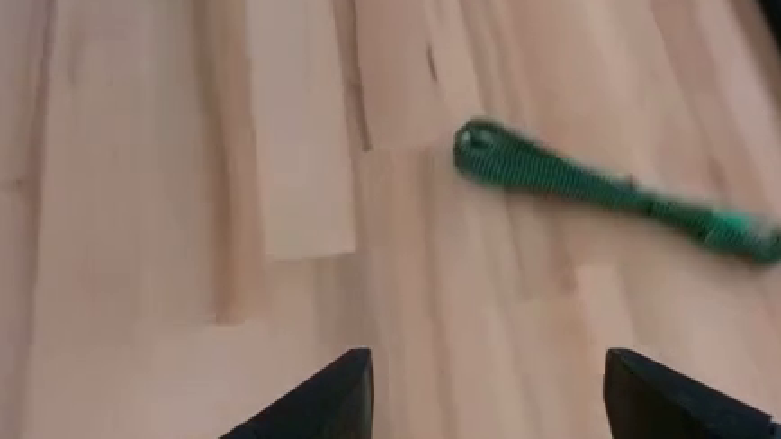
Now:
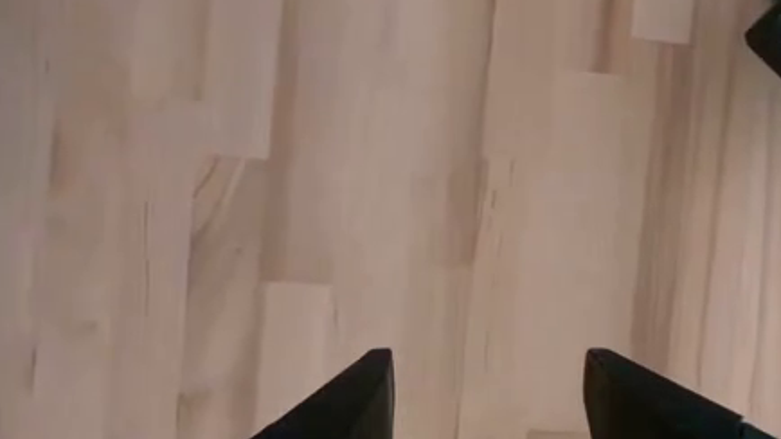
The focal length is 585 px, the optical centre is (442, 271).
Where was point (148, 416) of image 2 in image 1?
out of view
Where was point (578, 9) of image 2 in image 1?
[174, 240]
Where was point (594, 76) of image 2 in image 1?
[213, 332]
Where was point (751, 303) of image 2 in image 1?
out of view
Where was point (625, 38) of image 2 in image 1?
[255, 265]
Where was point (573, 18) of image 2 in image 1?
[167, 255]
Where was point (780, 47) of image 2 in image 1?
moved
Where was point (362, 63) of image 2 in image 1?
out of view
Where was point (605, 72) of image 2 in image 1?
[230, 322]
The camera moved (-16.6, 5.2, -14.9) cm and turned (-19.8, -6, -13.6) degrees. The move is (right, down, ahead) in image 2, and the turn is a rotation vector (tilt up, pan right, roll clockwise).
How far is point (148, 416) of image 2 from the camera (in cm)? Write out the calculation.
In image 1: out of view, so can't triangulate
Depth by eye ≈ 37.8 cm
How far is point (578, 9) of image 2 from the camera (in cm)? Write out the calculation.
In image 1: (174, 240)
Lens distortion: small
Without the rotation = (174, 240) rotated by (19.8, 6, 13.6) degrees = (263, -29)
Disparity in x = 263 - 578 = -315 px
Pixels from centre = 263 - 442 = -179 px
Depth = (focal length × move right - pixels from centre × move ahead) / disparity = (585 × (-16.6) - (-179) × (-14.9)) / (-315) = (-9711 - 2667.1) / (-315) = -12378.1 / (-315) = 39.3 cm
